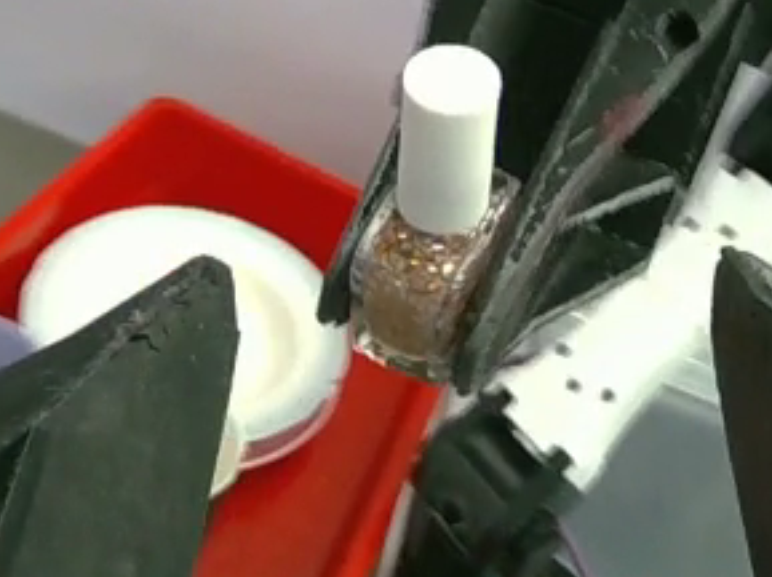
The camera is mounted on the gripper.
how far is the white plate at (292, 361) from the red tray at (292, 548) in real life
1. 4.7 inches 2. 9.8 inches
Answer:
1
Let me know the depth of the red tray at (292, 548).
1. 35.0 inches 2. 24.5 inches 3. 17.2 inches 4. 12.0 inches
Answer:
2
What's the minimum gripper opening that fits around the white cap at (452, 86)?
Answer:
0.6 inches
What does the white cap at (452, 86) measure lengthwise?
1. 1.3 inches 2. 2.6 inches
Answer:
1
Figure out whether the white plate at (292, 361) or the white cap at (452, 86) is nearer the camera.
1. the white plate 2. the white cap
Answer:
2
